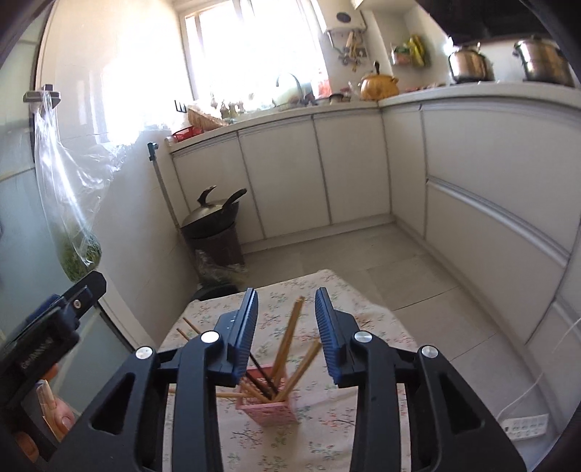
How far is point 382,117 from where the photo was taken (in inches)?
40.35

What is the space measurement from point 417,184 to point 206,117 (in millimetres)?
1136

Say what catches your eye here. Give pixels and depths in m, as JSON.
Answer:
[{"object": "holder", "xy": [271, 410], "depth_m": 0.250}]

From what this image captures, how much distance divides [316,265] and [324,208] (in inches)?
13.57

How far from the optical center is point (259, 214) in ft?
4.16

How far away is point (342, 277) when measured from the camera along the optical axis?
1016 millimetres

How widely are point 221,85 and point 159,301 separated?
5.320 feet

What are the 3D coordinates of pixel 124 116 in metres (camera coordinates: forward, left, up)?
(0.640, 0.678, 0.519)

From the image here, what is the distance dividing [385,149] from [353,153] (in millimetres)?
206

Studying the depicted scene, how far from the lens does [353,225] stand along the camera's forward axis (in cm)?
133.7

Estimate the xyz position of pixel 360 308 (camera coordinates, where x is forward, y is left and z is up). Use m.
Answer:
(0.487, -0.172, -0.159)

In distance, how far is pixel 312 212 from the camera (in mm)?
1283

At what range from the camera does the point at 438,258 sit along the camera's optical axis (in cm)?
89.1

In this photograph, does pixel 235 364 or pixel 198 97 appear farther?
pixel 198 97

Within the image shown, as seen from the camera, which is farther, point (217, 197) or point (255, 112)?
point (255, 112)

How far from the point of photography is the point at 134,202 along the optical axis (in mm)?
720

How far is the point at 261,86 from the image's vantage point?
1.43 m

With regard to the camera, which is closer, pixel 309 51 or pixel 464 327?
pixel 464 327
